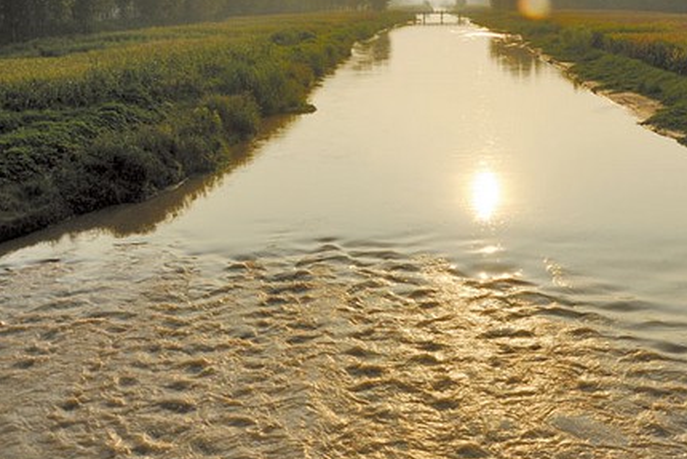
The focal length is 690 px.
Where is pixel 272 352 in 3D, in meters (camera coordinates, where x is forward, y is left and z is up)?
(8.12, 0.78, -1.37)

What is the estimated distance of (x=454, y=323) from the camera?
8486 millimetres

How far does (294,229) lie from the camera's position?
41.4ft

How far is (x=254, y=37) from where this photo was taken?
47.3 meters

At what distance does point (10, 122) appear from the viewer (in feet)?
57.0

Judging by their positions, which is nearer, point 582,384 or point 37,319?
point 582,384

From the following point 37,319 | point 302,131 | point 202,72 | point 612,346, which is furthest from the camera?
point 202,72

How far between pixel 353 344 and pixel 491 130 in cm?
1458

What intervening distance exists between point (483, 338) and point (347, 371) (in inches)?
65.7

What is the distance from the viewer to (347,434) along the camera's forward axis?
6.52 metres

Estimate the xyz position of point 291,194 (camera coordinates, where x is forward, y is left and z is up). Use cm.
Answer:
(1504, 108, 78)

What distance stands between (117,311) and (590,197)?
9.25 metres

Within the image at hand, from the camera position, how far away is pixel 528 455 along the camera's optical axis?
600cm

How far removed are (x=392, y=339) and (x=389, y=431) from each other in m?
1.81

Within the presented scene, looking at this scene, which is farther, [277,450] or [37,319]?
[37,319]

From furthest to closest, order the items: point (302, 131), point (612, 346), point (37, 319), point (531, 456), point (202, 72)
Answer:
1. point (202, 72)
2. point (302, 131)
3. point (37, 319)
4. point (612, 346)
5. point (531, 456)

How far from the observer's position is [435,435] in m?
6.37

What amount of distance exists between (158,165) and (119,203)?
1465mm

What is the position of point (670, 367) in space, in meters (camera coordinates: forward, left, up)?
(7.20, -3.49, -1.47)

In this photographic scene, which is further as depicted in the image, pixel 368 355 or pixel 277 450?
pixel 368 355

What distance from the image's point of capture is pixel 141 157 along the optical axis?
15.7 metres

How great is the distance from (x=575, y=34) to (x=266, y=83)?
33831mm

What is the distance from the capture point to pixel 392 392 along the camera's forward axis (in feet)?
23.3
